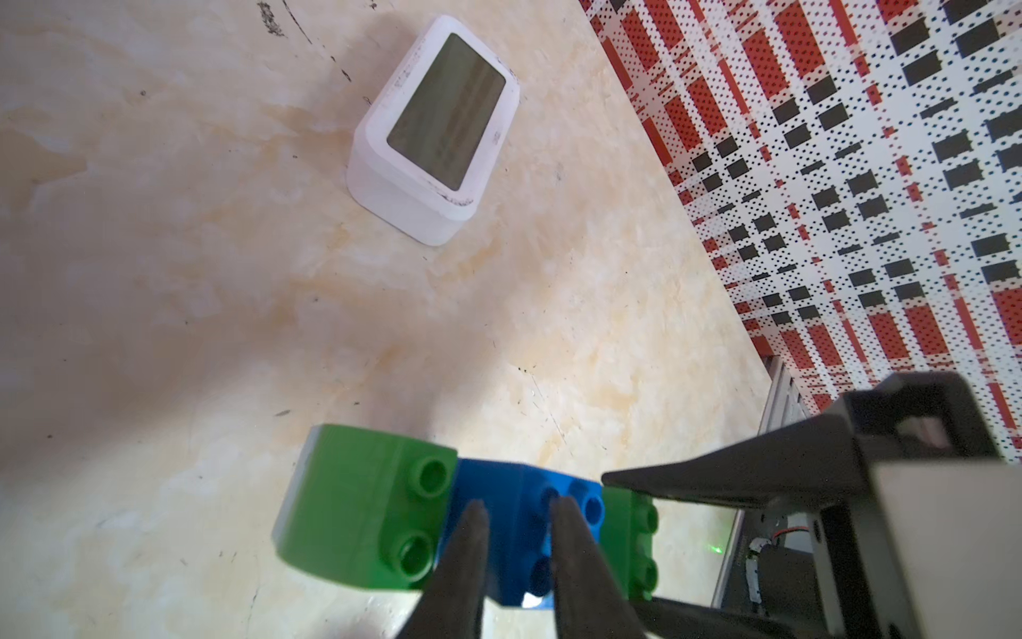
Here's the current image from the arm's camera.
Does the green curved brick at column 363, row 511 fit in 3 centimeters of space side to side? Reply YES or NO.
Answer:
NO
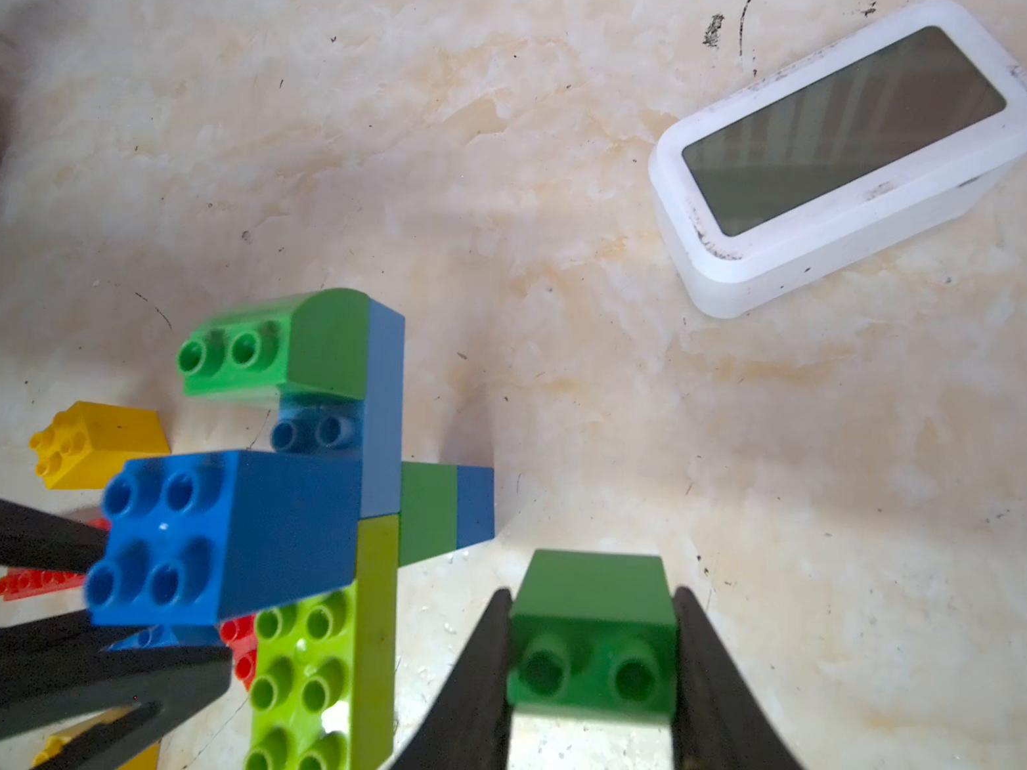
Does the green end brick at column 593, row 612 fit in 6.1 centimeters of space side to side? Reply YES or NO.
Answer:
YES
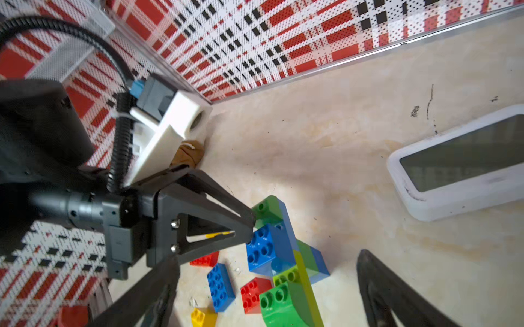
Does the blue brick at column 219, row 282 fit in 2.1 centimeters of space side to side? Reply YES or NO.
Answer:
NO
